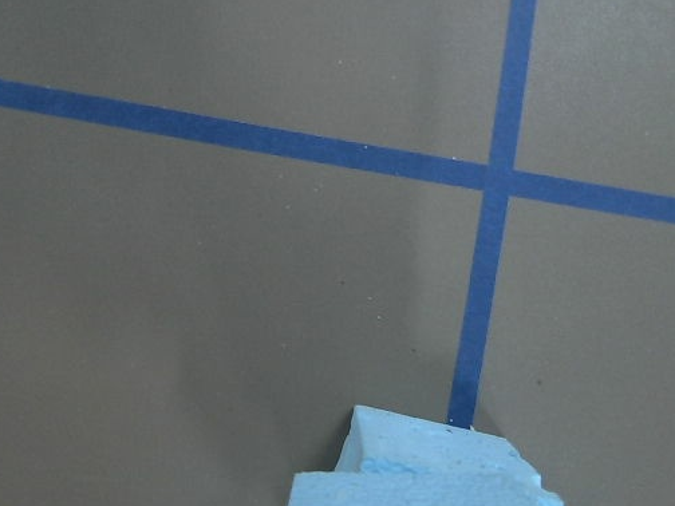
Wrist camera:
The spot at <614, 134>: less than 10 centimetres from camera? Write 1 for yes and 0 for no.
0
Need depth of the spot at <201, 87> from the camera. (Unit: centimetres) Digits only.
23.6
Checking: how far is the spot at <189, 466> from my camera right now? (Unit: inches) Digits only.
9.2
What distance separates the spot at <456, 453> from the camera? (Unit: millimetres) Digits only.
197
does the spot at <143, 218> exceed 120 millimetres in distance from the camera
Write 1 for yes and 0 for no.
1
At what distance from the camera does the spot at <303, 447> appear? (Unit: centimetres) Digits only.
23.4
